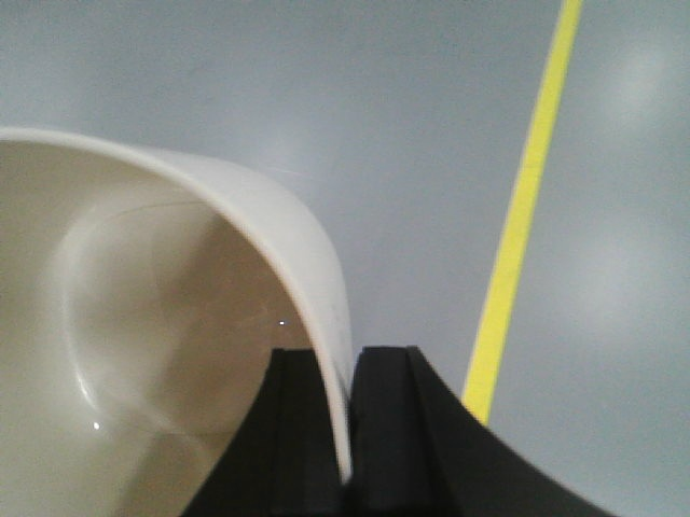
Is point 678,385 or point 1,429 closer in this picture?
point 1,429

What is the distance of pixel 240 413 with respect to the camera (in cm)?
19.9

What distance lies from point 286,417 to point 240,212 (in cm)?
3.8

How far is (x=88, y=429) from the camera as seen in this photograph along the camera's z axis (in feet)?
0.634

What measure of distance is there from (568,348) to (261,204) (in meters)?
1.206

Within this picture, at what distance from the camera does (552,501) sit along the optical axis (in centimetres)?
6.6

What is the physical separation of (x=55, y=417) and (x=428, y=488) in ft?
0.523

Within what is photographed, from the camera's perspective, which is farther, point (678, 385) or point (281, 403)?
point (678, 385)

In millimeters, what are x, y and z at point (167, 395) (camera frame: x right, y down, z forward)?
(-66, 58, 200)

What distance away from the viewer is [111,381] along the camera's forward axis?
0.197 metres

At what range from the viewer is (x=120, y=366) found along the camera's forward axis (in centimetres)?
19.8

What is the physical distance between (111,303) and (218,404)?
0.179 ft

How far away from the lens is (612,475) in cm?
110.9

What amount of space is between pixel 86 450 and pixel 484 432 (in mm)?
161

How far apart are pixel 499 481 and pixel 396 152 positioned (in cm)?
132.0

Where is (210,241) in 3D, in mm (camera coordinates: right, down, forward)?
(-49, 0, 196)

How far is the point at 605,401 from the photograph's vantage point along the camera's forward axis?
1.147 meters

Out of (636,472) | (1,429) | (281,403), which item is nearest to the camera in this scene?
(281,403)

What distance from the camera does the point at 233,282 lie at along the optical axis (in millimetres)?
205

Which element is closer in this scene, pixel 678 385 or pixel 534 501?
pixel 534 501

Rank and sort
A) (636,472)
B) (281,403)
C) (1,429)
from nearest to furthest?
(281,403) < (1,429) < (636,472)

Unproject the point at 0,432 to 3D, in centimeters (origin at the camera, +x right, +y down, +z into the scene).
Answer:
(-12.5, 7.0, 19.5)

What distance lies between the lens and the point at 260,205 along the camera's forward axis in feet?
0.390
